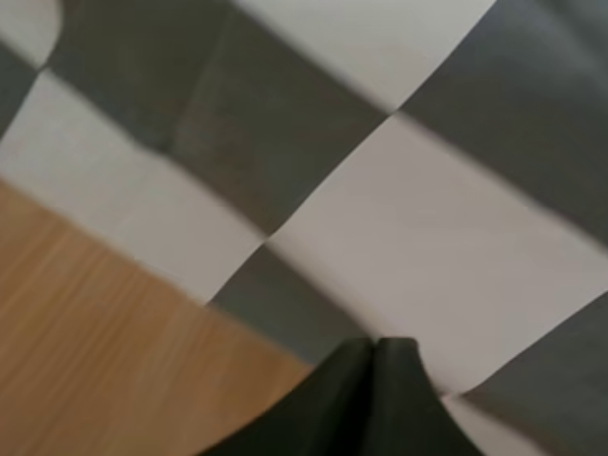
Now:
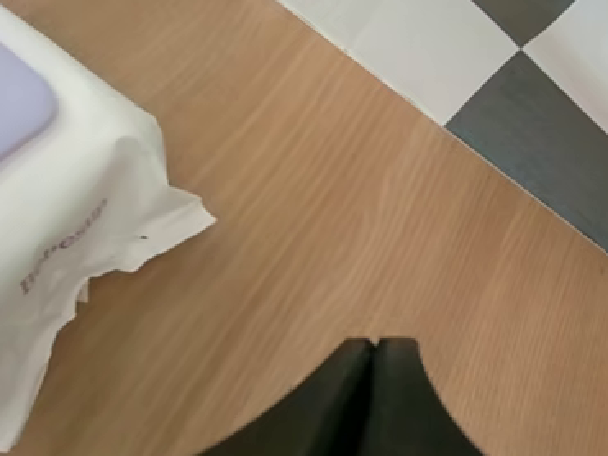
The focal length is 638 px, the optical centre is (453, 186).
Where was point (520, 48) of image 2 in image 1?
[262, 242]
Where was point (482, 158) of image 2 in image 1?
[247, 330]
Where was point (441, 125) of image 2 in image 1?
[202, 305]
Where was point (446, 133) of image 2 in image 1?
[208, 313]
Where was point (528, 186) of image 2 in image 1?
[292, 352]
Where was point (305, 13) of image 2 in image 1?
[62, 208]
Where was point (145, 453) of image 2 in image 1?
out of view
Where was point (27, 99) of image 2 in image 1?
out of view
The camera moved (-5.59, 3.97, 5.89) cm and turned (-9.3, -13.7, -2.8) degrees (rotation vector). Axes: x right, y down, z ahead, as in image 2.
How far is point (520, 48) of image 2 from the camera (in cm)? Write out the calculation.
Match in image 1: (262, 242)
Lens distortion: small
With the camera's turn undone = (262, 242) rotated by (9.3, 13.7, 2.8) degrees = (420, 132)
Disparity in x = 420 - 520 = -100 px
Pixels from centre = 420 - 453 = -33 px
Depth = (focal length * move right - pixels from centre * move ahead) / disparity = (638 * (-5.59) - (-33) * 5.89) / (-100) = (-3566.42 - (-194.37)) / (-100) = -3372.05 / (-100) = 33.7 cm
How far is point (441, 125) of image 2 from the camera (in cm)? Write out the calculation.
Match in image 1: (202, 305)
Lens distortion: small
With the camera's turn undone = (202, 305) rotated by (9.3, 13.7, 2.8) degrees = (366, 188)
Disparity in x = 366 - 441 = -75 px
Pixels from centre = 366 - 453 = -87 px
Depth = (focal length * move right - pixels from centre * move ahead) / disparity = (638 * (-5.59) - (-87) * 5.89) / (-75) = (-3566.42 - (-512.43)) / (-75) = -3053.99 / (-75) = 40.7 cm
